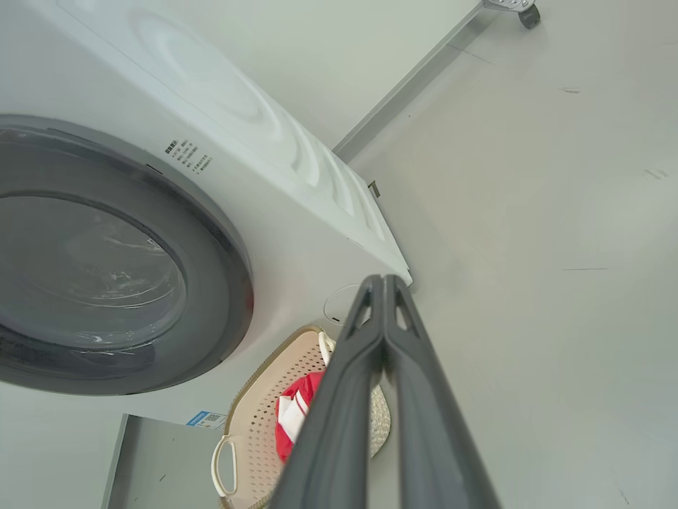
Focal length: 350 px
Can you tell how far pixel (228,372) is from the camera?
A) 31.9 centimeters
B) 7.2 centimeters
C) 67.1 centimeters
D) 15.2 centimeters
C) 67.1 centimeters
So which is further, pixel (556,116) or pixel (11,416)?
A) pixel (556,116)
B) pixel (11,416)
B) pixel (11,416)
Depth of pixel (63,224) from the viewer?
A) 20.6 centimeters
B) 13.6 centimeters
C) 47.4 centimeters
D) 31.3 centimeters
C) 47.4 centimeters
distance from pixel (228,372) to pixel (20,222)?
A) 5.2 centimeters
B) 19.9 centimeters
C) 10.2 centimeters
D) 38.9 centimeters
D) 38.9 centimeters
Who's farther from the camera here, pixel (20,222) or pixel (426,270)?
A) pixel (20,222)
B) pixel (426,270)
B) pixel (426,270)
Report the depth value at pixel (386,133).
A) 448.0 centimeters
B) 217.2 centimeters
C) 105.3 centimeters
C) 105.3 centimeters
